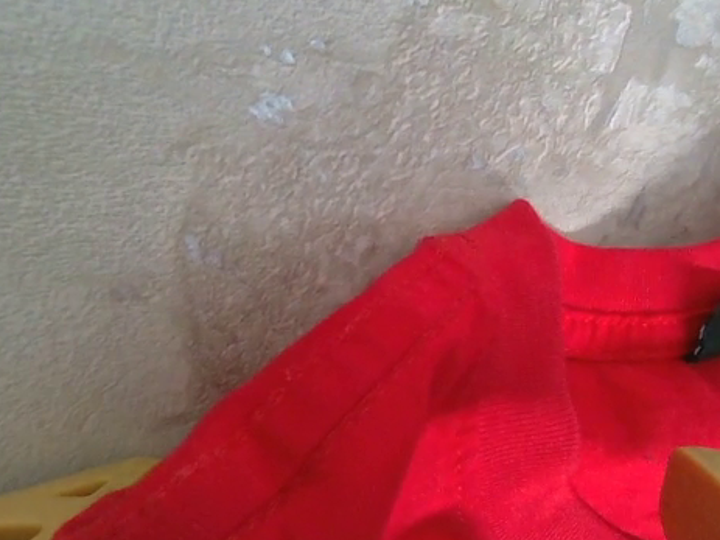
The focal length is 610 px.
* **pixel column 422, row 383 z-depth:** 8.7 centimeters
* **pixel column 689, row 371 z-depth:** 13.2 centimeters
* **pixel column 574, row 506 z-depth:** 11.1 centimeters
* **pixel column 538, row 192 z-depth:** 12.6 centimeters
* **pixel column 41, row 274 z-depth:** 8.3 centimeters
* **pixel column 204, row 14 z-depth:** 8.6 centimeters
